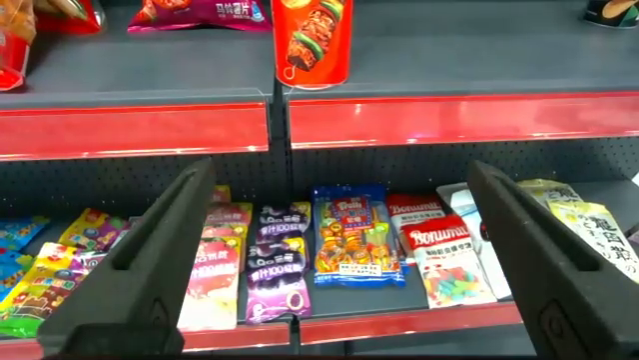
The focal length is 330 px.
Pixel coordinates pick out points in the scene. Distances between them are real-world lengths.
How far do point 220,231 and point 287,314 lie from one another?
21.2 centimetres

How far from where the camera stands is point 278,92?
0.924ft

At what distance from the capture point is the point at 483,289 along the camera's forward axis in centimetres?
57.8

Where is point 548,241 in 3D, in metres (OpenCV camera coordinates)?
(0.060, 0.014, 0.086)

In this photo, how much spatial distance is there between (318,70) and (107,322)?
0.766 feet

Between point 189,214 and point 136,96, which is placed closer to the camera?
point 189,214

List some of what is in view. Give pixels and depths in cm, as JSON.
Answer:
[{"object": "red can", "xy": [313, 41], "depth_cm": 24.7}, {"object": "candy bags", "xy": [354, 240], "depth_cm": 62.3}]

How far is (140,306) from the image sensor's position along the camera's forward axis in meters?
0.071

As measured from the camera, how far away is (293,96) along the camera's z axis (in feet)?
0.854

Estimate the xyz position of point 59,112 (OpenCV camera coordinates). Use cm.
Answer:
(-20.5, -6.1, 25.3)

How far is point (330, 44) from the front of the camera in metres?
0.250

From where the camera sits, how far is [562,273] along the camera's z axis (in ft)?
0.250

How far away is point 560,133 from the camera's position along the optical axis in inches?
11.36

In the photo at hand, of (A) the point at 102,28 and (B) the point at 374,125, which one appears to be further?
(A) the point at 102,28

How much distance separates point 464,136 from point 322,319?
392 mm

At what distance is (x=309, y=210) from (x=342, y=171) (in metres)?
0.114

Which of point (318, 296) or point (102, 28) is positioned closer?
point (102, 28)

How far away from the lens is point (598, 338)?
6.6 cm
